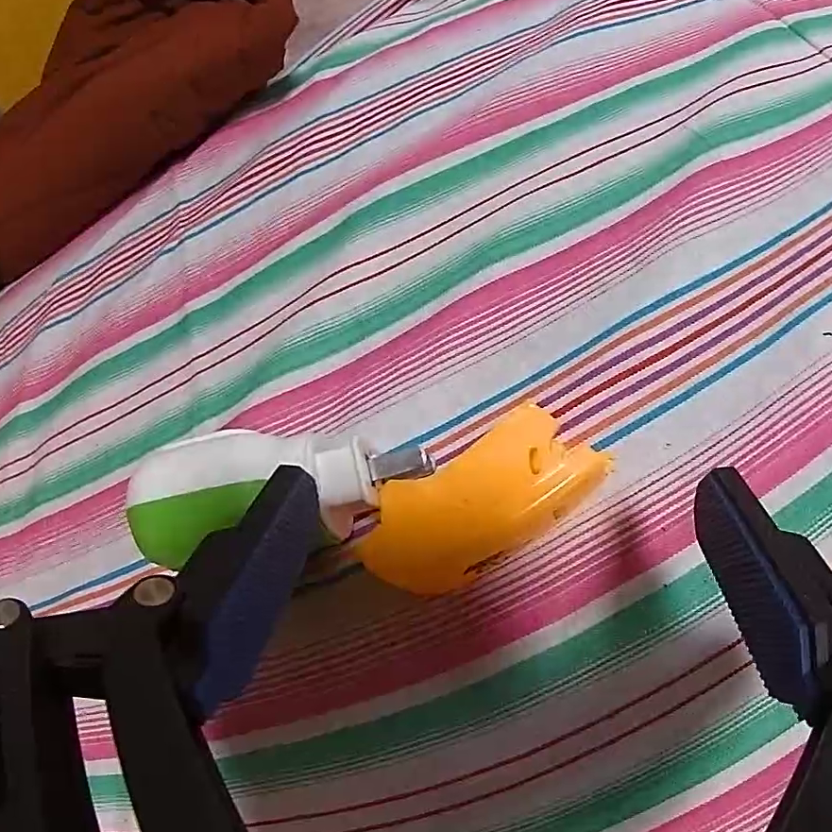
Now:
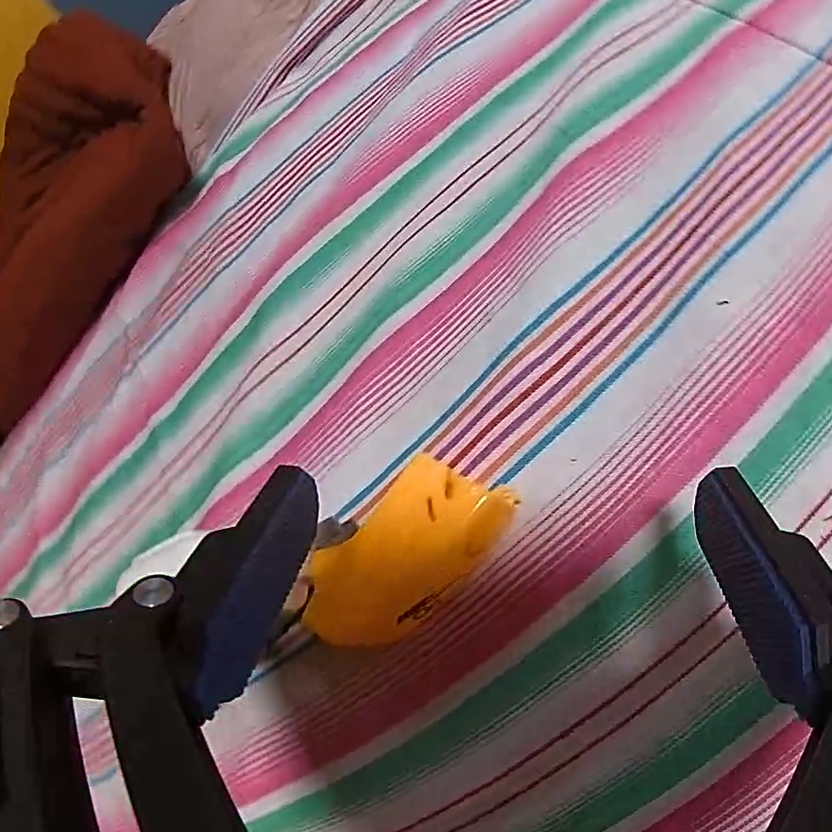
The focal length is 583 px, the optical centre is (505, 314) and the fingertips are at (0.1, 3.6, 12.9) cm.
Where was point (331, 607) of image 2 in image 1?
[385, 545]
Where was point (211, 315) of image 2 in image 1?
[281, 216]
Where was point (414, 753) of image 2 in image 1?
[445, 711]
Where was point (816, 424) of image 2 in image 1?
out of view
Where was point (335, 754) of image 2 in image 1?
[358, 696]
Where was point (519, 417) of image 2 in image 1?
[622, 391]
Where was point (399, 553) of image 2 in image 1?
[472, 504]
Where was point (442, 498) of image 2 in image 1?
[547, 450]
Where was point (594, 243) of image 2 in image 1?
[718, 248]
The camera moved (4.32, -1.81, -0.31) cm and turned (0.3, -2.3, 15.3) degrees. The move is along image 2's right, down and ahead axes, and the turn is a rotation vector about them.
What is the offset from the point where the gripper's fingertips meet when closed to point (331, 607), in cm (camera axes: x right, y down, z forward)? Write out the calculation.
Match in image 1: (385, 545)
Lens distortion: too large to triangulate
Depth by eye ≈ 14.5 cm
Right of the camera ≈ -4.9 cm
Down from the camera ≈ 8.3 cm
From the fingertips = (right, down, depth) − fingertips = (-4.9, 8.3, 14.5) − (0.1, 3.6, 12.9) = (-5.0, 4.7, 1.6) cm
Is that point where the fingertips would close? no
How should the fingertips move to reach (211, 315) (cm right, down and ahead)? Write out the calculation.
Match in image 1: (281, 216)
Lens distortion: too large to triangulate
Depth by eye ≈ 25.3 cm
Right of the camera ≈ -14.1 cm
Down from the camera ≈ 0.1 cm
From the fingertips = (right, down, depth) − fingertips = (-14.1, 0.1, 25.3) − (0.1, 3.6, 12.9) = (-14.2, -3.5, 12.4) cm
Is that point where the fingertips would close? no
